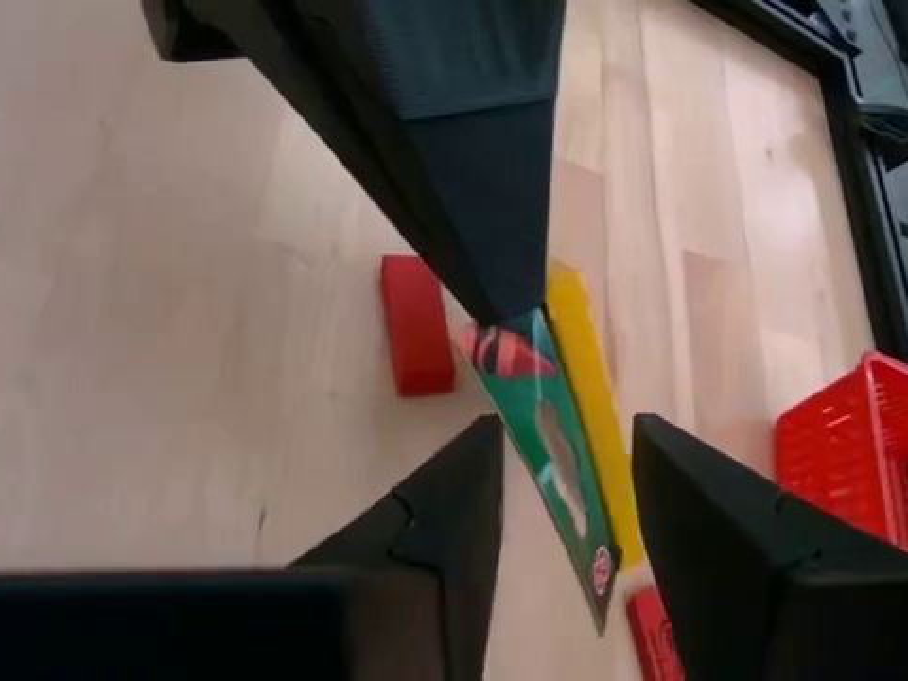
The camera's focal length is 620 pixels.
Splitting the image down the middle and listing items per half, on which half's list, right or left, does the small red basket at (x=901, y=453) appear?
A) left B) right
B)

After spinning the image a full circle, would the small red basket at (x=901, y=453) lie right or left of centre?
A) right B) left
A)

